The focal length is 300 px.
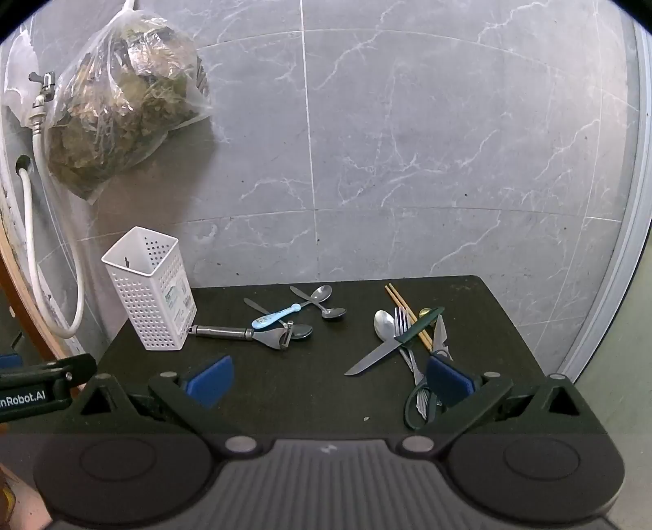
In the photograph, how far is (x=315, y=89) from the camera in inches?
15.33

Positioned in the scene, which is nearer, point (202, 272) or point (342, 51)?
point (342, 51)

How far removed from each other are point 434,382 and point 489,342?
36.0 cm

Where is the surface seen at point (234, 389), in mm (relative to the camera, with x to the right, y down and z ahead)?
(-123, 141, 368)

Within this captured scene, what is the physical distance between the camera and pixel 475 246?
1.738 ft

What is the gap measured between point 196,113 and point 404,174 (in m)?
0.34

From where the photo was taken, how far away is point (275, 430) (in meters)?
0.32

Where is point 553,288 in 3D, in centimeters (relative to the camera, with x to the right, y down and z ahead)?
(54.2, 1.8, 58.3)

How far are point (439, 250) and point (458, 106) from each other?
0.26 m

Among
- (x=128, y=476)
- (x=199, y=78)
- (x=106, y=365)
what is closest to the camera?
(x=128, y=476)

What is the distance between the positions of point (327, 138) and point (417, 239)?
23.6 cm

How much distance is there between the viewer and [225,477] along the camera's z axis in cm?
4.1

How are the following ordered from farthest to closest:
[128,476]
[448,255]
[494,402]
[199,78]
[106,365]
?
[448,255], [106,365], [199,78], [494,402], [128,476]

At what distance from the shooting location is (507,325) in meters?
0.44

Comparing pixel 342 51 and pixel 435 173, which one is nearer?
pixel 342 51

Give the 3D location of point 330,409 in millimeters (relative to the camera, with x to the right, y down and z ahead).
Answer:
(2, 154, 341)

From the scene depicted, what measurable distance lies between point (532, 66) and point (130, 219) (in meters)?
0.80

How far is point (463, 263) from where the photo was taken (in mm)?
549

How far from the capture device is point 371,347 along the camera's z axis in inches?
16.71

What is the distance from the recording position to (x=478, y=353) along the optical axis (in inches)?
15.53

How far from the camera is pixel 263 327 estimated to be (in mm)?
458

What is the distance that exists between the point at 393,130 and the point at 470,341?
13.58 inches
